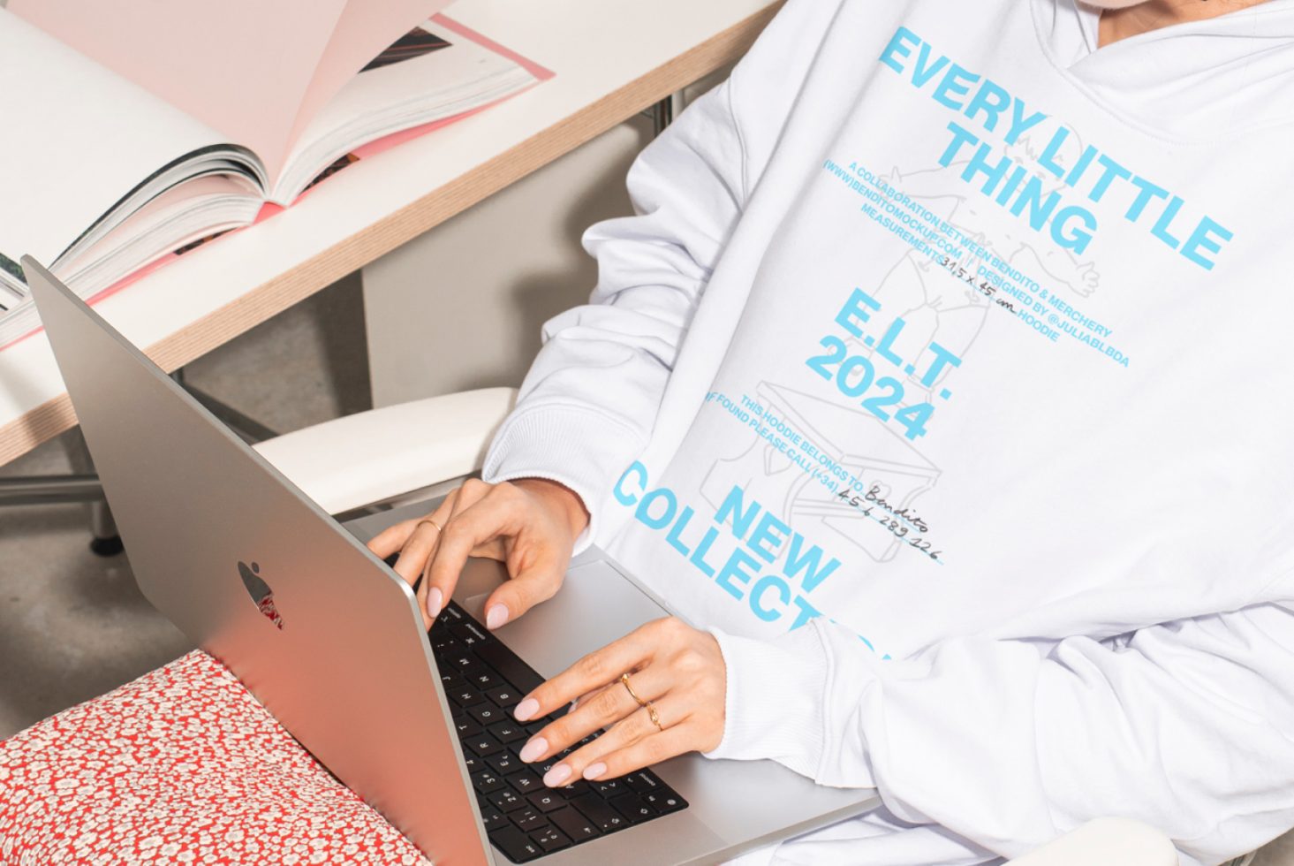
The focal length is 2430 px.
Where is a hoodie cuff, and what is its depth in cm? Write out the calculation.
Pixel: (563, 454)
Opposite edges: (495, 439), (623, 467)
Apparent size = √((623 − 495)² + (467 − 439)²) = 131 px
True size ≈ 9.0 cm
Depth = focal length × true size ÷ apparent size = 2430 × 9.0 ÷ 131 = 166.9 cm
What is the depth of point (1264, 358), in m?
1.47
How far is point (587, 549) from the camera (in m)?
1.66
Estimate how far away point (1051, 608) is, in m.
1.51
